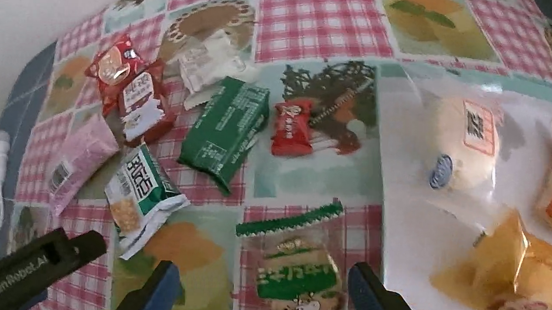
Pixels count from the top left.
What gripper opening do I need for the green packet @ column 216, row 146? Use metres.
~0.043 metres

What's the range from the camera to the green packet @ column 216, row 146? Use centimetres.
~17.3 centimetres

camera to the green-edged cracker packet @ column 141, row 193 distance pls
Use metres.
~0.178 metres

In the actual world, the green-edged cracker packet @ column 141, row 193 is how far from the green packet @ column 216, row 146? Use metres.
~0.064 metres

